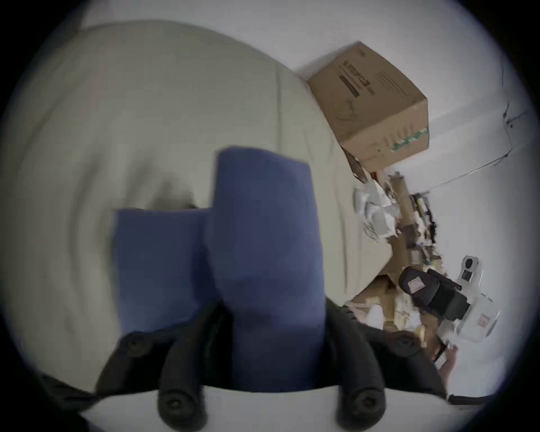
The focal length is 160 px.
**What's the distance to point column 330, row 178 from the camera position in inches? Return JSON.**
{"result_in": 18.8}

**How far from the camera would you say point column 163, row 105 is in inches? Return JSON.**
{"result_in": 6.9}

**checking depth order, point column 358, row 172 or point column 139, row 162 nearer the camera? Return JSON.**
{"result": "point column 139, row 162"}

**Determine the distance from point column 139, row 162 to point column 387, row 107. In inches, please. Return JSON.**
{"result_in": 32.8}

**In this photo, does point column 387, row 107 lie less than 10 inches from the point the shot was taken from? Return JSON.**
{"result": false}

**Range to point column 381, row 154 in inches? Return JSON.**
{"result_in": 27.9}

